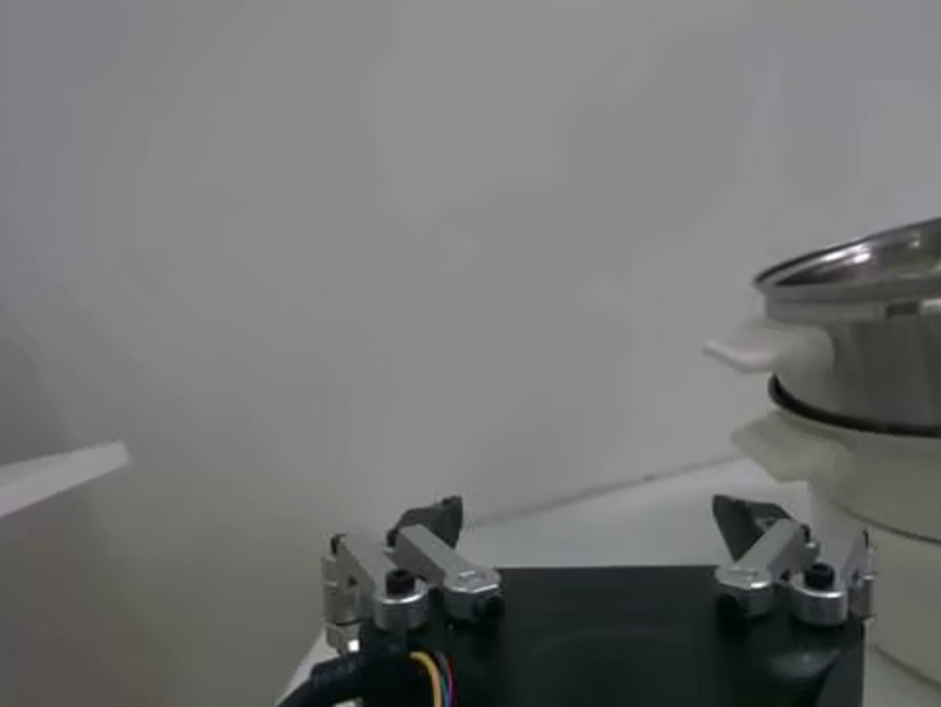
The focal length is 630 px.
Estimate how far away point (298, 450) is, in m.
0.688
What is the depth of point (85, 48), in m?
0.611
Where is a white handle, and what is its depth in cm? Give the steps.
Pixel: (771, 346)
Edge pixels: (705, 348), (830, 341)
Apparent span = √((830 - 705)² + (348 - 341)²) = 125 px
Actual span ≈ 7.0 cm
Depth = focal length · actual span / apparent span = 630 · 7.0 / 125 = 35.3 cm
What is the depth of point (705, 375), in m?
0.689
